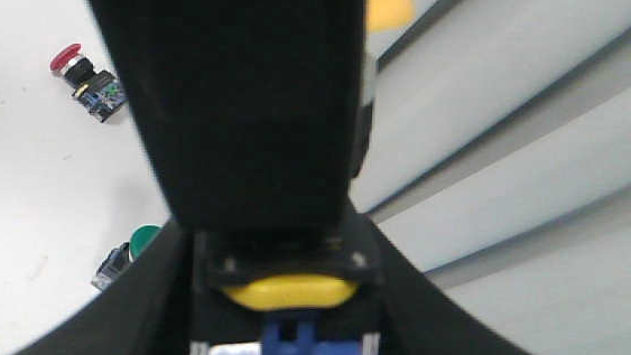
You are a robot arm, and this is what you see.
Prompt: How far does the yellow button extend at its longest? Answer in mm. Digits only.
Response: 20

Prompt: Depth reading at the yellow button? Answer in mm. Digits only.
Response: 85

